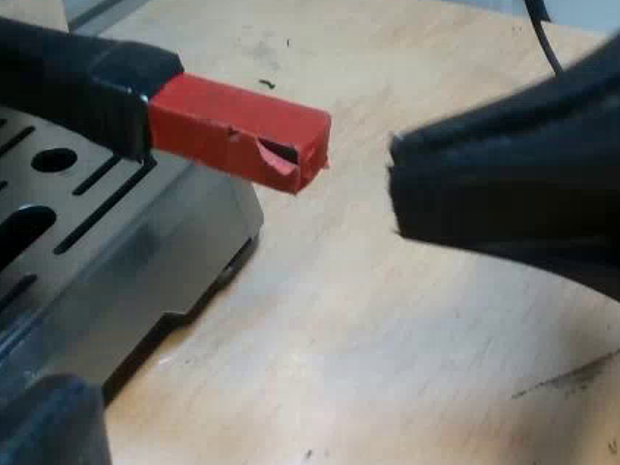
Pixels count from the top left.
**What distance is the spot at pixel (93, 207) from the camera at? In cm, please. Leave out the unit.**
36.1

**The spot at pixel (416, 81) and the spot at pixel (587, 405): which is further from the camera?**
spot at pixel (416, 81)

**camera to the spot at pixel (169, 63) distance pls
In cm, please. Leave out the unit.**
24.5

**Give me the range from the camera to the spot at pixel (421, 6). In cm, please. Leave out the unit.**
63.5

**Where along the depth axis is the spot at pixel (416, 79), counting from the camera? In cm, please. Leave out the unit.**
55.4

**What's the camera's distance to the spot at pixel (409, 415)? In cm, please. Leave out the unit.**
34.8

